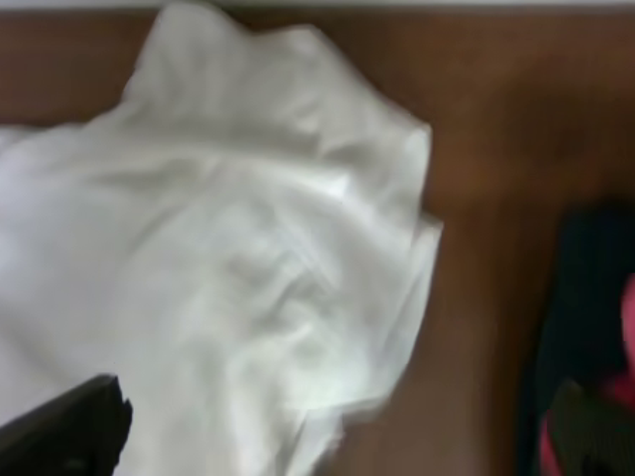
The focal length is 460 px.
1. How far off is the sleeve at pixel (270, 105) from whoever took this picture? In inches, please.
11.0 in.
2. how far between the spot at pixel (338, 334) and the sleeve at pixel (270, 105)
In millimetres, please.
142 mm.
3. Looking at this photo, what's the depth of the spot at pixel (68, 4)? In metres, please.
0.313 m.
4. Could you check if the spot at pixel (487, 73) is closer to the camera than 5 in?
No.
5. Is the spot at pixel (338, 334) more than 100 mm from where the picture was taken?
Yes.
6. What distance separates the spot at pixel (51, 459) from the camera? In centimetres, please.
7.4 cm.
